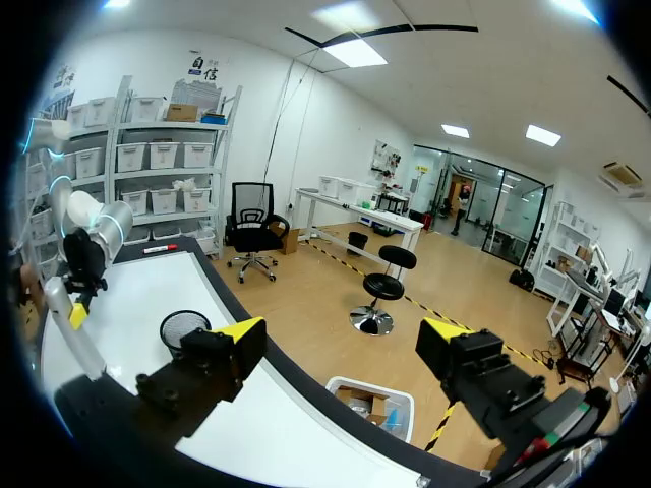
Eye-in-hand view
Measured from the camera, the surface at column 470, row 240 is 5.11 meters away.
From the look of it, the surface at column 495, row 285 is 2.88 meters from the camera.
The estimated depth of the surface at column 350, row 359 from the camera is 1.29 meters.
Out of the surface at column 250, row 260 and the surface at column 439, row 260, closest to the camera is the surface at column 250, row 260.
The depth of the surface at column 408, row 188 is 5.86 meters.
The surface at column 278, row 337 has a depth from the camera of 1.36 meters.
The Euclidean distance from the surface at column 439, row 260 to the surface at column 495, row 285 measures 1.15 meters.
